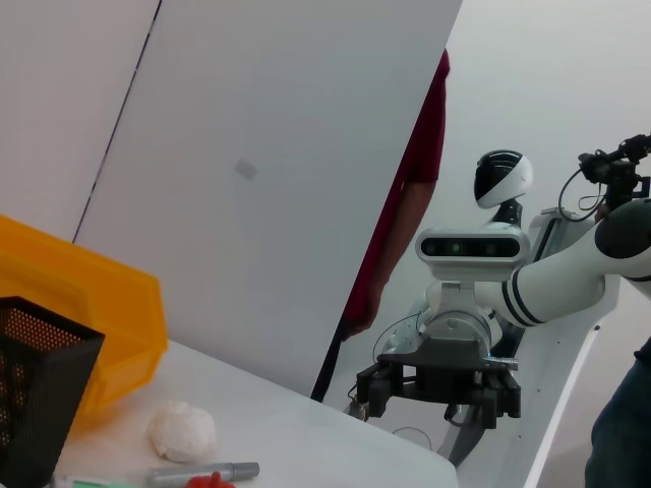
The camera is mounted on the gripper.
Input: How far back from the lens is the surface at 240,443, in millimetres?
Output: about 605 millimetres
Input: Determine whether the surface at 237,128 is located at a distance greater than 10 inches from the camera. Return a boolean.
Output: true
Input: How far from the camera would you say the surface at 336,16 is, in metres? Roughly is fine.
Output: about 0.85 metres
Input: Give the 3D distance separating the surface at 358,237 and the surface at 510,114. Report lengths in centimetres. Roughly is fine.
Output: about 190 centimetres
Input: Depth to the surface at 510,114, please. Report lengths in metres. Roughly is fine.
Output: about 2.54 metres
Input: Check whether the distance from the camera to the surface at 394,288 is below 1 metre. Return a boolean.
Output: false
